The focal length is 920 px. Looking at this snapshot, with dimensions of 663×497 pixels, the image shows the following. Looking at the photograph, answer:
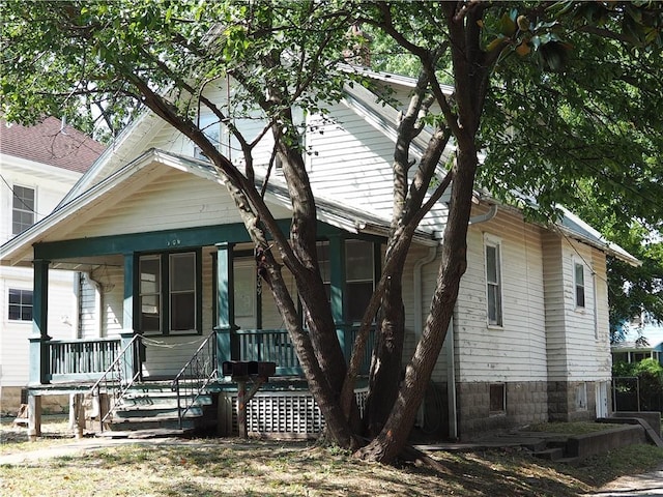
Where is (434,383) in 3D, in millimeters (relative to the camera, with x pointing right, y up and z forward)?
(2017, -2646, 18016)

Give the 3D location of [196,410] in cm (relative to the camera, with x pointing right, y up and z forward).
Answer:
(-241, -289, 1644)

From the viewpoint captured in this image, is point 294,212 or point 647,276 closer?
point 294,212

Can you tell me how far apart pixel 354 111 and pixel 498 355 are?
608 cm

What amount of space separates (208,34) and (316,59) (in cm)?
232

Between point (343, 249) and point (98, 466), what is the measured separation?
6.08 m

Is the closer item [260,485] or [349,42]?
[260,485]

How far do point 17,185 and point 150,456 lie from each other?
17272 mm

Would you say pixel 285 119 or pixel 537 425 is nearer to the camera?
pixel 285 119

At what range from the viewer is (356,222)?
1550cm

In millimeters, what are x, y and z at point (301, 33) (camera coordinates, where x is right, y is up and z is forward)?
(-405, 2948, 12625)

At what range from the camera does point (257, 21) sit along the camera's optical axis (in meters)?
12.5

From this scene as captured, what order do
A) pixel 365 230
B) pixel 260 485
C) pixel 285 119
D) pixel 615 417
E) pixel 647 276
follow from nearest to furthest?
pixel 260 485 < pixel 285 119 < pixel 365 230 < pixel 615 417 < pixel 647 276

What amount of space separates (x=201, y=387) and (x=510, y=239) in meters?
8.20

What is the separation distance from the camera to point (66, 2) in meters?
12.4

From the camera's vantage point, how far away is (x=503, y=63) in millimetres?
13336

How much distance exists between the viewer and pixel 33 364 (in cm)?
1838

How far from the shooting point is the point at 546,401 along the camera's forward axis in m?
22.6

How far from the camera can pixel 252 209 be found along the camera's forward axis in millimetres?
13695

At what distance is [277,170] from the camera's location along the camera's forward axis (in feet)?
65.0

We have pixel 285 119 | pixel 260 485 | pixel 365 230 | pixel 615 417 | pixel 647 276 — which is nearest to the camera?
pixel 260 485

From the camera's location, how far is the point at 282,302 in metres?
13.2

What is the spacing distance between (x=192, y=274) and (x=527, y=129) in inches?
341
